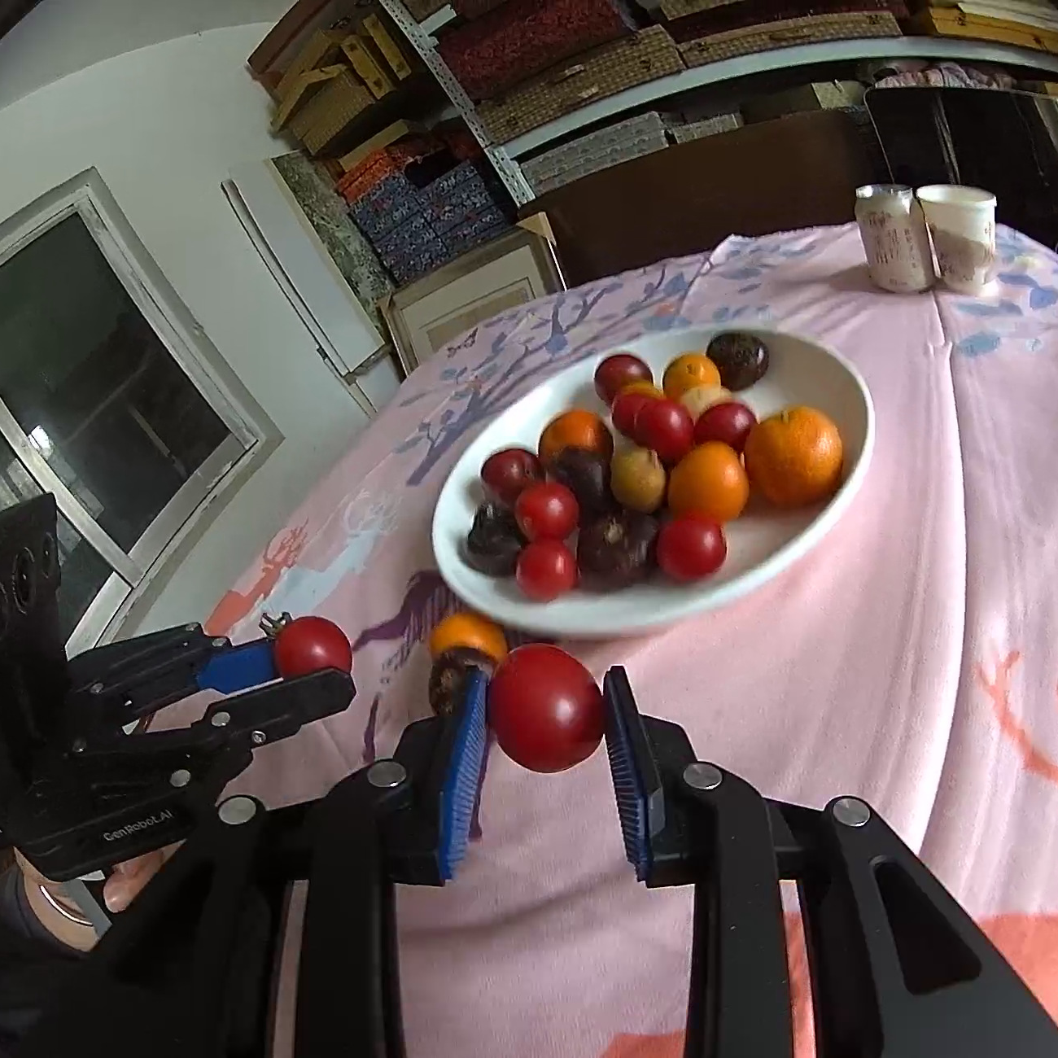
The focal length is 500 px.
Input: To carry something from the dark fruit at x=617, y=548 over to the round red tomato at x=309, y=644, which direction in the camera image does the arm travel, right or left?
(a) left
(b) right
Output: (a)
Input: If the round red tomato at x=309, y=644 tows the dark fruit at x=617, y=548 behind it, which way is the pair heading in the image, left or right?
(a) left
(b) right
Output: (a)
